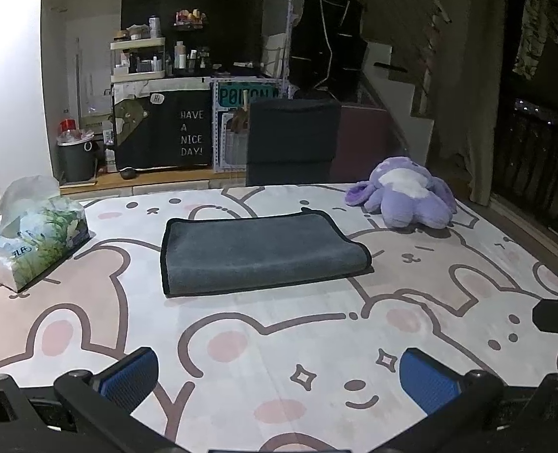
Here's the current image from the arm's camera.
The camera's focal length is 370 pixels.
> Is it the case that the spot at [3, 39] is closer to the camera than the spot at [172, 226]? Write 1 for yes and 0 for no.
0
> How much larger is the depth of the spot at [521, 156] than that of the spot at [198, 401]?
2.23 m
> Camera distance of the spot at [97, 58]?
2.09 m
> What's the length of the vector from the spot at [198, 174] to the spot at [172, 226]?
1.73 m
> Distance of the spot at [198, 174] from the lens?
2.26 m
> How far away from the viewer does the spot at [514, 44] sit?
2.33 m
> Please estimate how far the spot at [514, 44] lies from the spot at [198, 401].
3.35 m
